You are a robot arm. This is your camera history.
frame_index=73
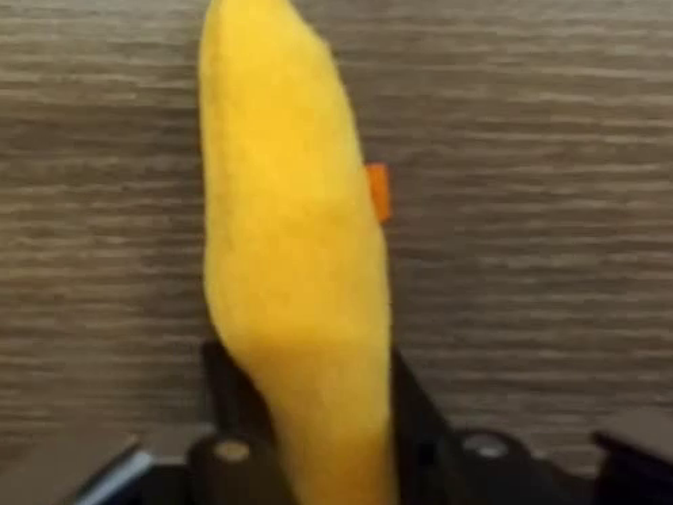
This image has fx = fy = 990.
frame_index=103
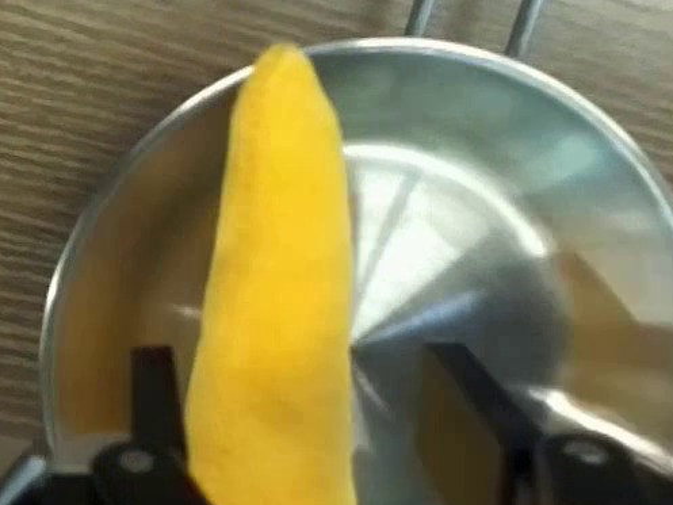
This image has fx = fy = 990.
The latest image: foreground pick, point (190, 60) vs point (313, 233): point (313, 233)
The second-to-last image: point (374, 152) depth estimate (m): 0.177
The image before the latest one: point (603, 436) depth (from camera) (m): 0.135
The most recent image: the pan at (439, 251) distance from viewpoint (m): 0.228
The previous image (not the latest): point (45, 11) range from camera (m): 0.169
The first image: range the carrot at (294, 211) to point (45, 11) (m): 0.063
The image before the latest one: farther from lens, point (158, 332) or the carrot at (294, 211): point (158, 332)
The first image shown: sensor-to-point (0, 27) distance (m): 0.168
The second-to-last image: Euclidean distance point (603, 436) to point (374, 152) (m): 0.065
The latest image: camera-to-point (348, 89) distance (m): 0.212
